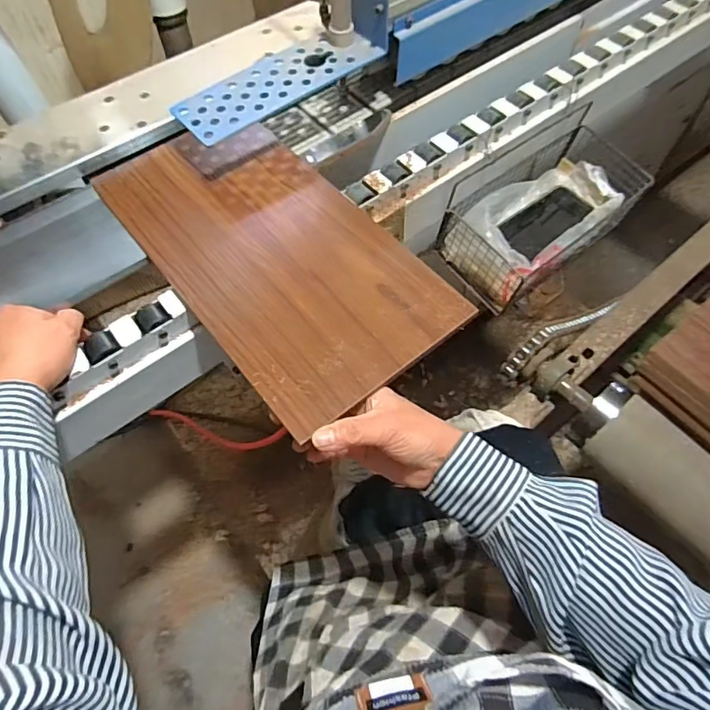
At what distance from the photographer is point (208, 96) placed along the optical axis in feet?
1.704

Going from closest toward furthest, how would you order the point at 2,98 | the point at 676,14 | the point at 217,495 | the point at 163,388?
1. the point at 163,388
2. the point at 2,98
3. the point at 676,14
4. the point at 217,495

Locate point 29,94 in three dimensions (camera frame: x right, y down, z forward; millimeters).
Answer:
(-420, -336, 645)

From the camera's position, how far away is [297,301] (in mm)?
449

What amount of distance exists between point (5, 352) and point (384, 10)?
1.589 feet

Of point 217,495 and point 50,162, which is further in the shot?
point 217,495

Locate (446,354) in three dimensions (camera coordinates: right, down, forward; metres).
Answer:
(0.274, -0.001, 1.495)

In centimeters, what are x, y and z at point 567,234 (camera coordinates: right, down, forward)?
(28.6, -16.2, 67.5)

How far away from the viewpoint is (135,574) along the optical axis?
3.904ft

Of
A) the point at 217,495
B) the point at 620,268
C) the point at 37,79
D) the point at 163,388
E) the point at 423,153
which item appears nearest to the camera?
the point at 163,388

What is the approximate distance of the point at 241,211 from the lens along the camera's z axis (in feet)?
1.668

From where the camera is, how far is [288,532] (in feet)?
4.130

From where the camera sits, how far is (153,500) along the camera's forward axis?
128.5cm

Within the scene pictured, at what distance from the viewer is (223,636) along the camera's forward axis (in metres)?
1.168

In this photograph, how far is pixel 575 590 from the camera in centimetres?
34.4

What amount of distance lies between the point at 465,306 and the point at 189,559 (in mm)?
1080

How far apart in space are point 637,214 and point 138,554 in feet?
6.474

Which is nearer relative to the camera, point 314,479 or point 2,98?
point 2,98

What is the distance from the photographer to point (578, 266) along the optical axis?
1724 mm

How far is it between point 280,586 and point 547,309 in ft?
3.922

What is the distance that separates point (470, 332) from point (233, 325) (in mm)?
1182

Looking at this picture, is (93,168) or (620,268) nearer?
(93,168)

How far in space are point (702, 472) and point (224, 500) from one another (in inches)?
41.65
